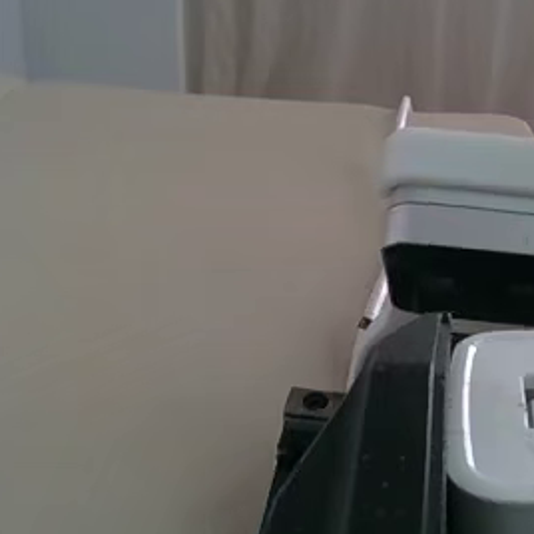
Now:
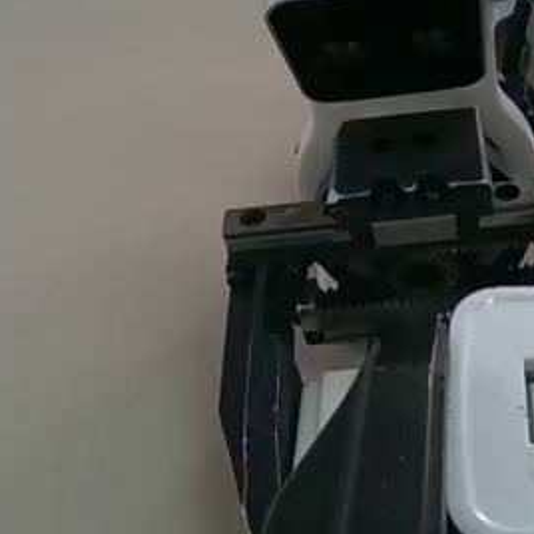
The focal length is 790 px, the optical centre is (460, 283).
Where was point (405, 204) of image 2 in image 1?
hidden
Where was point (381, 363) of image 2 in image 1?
on the gripper
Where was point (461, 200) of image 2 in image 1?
out of view
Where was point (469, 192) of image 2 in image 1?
out of view
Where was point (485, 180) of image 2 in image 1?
out of view
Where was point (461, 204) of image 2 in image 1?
out of view
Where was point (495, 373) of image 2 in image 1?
moved
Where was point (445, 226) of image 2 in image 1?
hidden
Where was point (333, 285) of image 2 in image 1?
hidden
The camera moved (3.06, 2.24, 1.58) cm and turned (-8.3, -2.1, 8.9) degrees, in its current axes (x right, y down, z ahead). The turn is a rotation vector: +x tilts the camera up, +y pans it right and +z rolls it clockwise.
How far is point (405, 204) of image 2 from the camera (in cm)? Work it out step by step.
Same point in image 1: hidden, so can't triangulate
Estimated depth ~ 17.0 cm
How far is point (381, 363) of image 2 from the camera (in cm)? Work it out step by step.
Same point in image 1: it moves with the camera, so can't triangulate
Estimated depth ~ 8.8 cm
